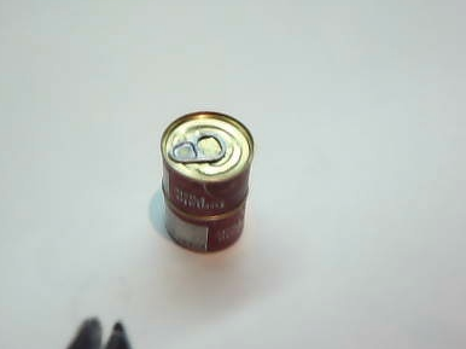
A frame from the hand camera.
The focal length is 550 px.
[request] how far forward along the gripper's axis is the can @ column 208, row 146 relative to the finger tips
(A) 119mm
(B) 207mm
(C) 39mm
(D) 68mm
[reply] (B)
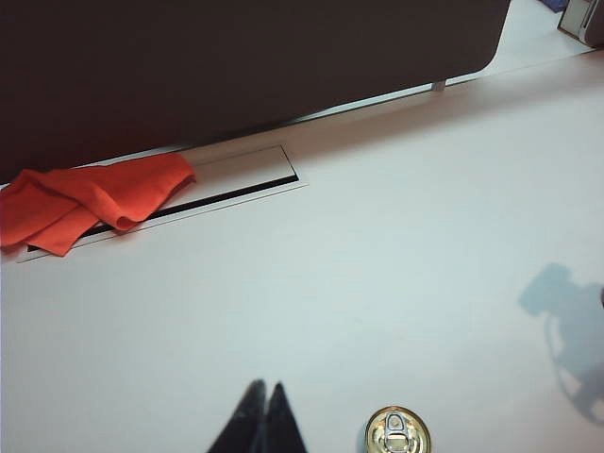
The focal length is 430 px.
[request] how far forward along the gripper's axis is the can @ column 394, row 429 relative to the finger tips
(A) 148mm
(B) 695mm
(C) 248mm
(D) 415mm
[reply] (A)
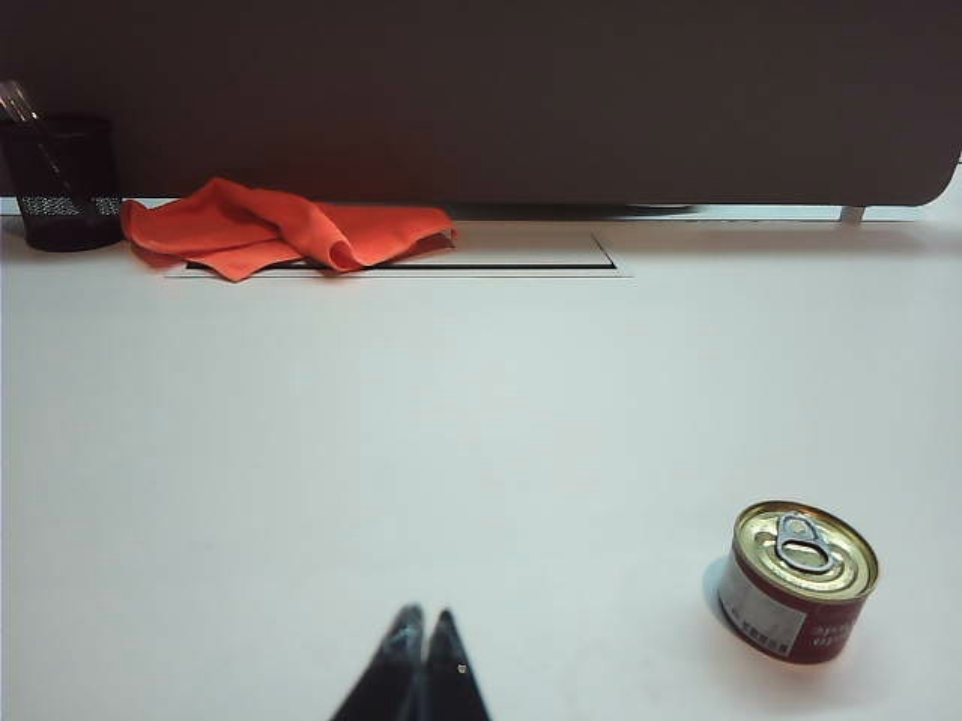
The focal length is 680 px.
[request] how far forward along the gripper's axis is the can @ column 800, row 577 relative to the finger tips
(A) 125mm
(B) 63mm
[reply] (A)
